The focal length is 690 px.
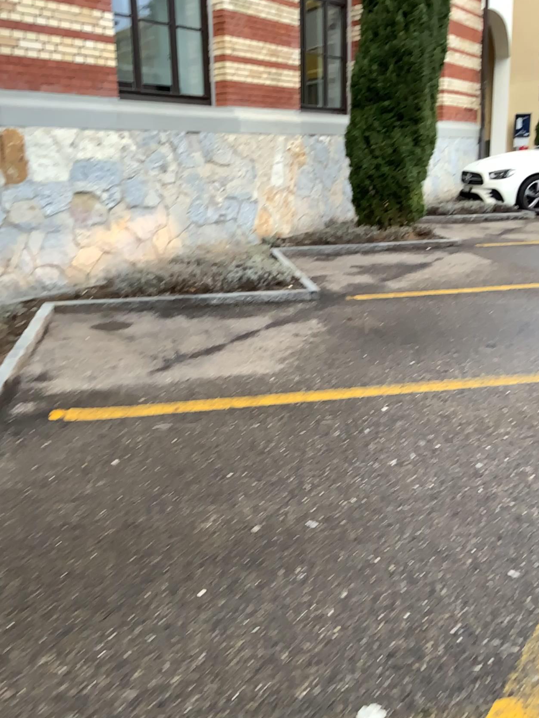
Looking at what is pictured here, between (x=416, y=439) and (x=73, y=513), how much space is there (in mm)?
1579

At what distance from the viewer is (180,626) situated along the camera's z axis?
2.07 meters

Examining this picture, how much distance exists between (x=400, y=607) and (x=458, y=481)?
2.86 ft

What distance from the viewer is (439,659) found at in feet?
6.35

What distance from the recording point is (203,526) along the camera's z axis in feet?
8.52

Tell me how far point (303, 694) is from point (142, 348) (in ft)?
10.4

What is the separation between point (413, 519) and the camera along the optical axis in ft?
8.59

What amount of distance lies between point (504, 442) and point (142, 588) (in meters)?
1.79

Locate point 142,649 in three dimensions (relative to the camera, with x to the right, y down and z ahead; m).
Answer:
(-0.36, 0.83, 1.98)

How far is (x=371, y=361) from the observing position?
437 cm

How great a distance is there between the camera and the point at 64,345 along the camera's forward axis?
4676mm

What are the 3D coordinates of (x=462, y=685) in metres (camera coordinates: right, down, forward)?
(0.50, 0.85, 1.84)

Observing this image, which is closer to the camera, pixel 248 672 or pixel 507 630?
pixel 248 672

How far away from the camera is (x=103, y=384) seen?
13.4 feet

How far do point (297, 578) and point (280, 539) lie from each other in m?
0.24

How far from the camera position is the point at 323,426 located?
348cm

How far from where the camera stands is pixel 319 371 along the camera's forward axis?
13.9 ft

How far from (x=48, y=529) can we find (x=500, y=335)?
10.9 feet

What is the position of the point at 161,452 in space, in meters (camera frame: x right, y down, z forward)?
(-0.51, 0.44, 3.24)
